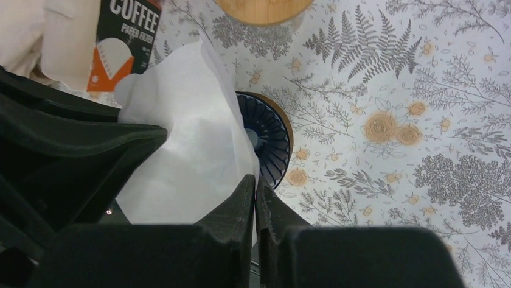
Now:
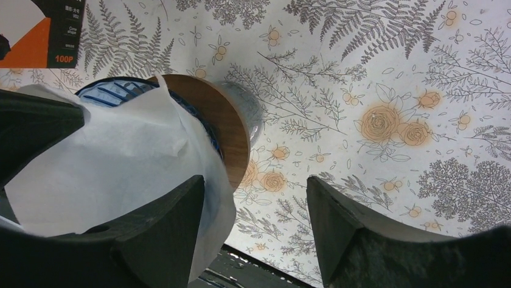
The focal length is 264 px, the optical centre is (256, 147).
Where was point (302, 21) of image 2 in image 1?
[317, 53]
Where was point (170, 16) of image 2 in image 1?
[217, 52]
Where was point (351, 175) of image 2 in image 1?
[360, 170]
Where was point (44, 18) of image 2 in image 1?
[131, 57]
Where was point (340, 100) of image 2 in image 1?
[348, 111]
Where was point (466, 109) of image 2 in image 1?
[446, 115]
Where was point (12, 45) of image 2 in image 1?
[111, 77]
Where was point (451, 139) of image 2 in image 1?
[436, 139]
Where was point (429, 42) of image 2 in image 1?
[413, 66]
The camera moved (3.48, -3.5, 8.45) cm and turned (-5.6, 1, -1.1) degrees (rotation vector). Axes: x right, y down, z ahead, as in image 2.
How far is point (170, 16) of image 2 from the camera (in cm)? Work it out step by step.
Match in image 1: (217, 52)
Lens distortion: small
Without the rotation = (217, 52) rotated by (5.6, -1, 1.1) degrees = (213, 21)
Shift in x = 213 - 170 = 43 px
Pixels from centre = 213 - 256 = -43 px
Depth = (focal length * move right - pixels from centre * move ahead) / shift = (264 * 3.48 - (-43) * 8.45) / 43 = (918.72 - (-363.35)) / 43 = 1282.07 / 43 = 29.8 cm
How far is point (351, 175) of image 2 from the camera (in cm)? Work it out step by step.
Match in image 1: (360, 170)
Lens distortion: small
Without the rotation = (360, 170) rotated by (5.6, -1, 1.1) degrees = (354, 146)
Shift in y = 146 - 175 = -29 px
Pixels from centre = 146 - 147 = -1 px
Depth = (focal length * move down - pixels from centre * move ahead) / shift = (264 * (-3.5) - (-1) * 8.45) / (-29) = (-924 - (-8.45)) / (-29) = -915.55 / (-29) = 31.6 cm
